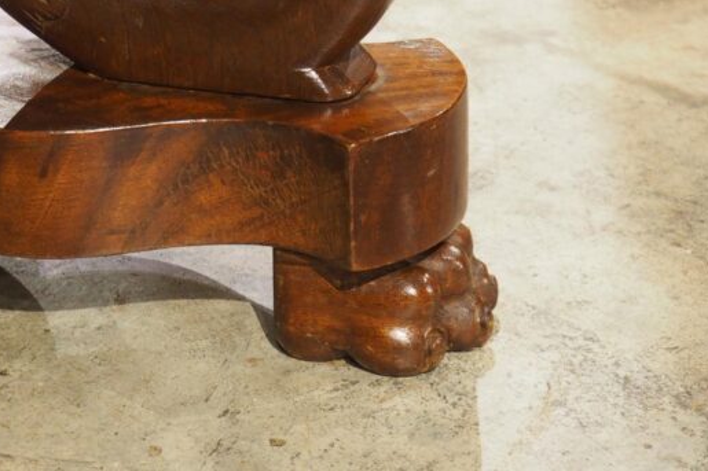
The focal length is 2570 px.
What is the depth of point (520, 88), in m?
1.818
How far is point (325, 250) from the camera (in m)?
1.414
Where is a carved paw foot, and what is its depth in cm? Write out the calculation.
Location: (386, 308)
Opposite edges: (277, 316), (496, 300)
Size in pixels = √((496 − 277)² + (316 − 300)²) = 220 px
Real size ≈ 12.5 cm
Depth = focal length × real size / size in pixels = 2570 × 12.5 / 220 = 146.0 cm
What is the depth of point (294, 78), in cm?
142.3
